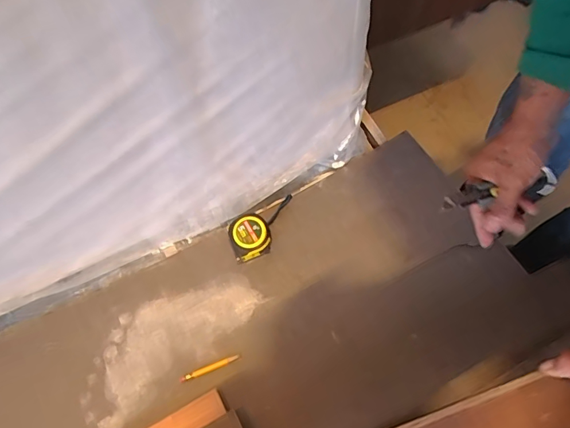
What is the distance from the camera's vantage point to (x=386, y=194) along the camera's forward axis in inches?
27.24

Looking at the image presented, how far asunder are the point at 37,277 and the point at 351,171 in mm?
502

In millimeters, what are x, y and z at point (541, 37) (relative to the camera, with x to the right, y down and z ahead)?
(259, -179, 434)

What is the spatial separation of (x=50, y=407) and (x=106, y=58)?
46.0cm

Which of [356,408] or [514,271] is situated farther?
[514,271]

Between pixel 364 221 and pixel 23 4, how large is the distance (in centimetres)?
50.5

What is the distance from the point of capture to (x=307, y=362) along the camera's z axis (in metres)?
0.591

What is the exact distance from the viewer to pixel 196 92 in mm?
528

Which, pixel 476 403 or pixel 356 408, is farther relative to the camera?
pixel 356 408

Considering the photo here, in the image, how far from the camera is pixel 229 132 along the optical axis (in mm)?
592

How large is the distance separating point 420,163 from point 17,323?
668mm

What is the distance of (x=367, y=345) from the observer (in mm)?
595

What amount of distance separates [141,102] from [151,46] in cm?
7.0

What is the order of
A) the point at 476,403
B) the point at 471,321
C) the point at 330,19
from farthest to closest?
the point at 471,321 → the point at 330,19 → the point at 476,403

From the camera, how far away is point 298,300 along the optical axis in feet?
2.075

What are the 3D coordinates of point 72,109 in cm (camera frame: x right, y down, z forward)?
(-22.9, -11.2, 46.3)

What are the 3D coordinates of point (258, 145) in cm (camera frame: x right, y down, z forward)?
(-3.8, -10.1, 63.4)

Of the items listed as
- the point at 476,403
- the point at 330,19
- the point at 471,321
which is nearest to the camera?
the point at 476,403

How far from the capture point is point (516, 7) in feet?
4.177

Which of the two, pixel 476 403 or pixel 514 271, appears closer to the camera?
pixel 476 403

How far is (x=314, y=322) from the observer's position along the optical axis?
615mm

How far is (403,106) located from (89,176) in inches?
32.85

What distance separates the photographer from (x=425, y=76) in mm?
1310
